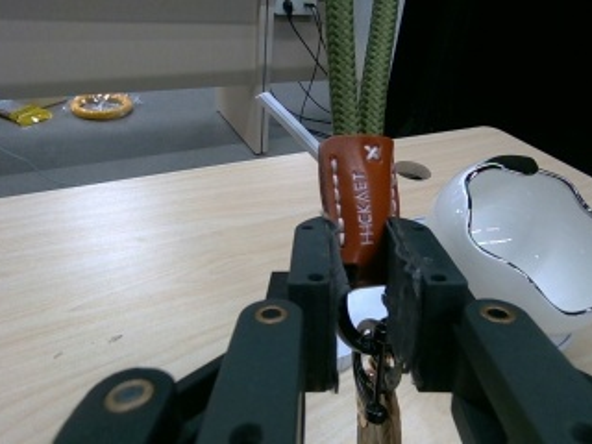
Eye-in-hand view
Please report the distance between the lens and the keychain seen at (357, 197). Roughly 10.7 centimeters.
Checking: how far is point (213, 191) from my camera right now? Roughly 42.6 centimeters.
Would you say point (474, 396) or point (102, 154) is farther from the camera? Point (102, 154).
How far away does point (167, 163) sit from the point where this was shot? Roughly 172.7 centimeters.
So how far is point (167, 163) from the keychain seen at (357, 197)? Roughly 172.7 centimeters.
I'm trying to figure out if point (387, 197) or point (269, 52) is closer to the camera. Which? Point (387, 197).
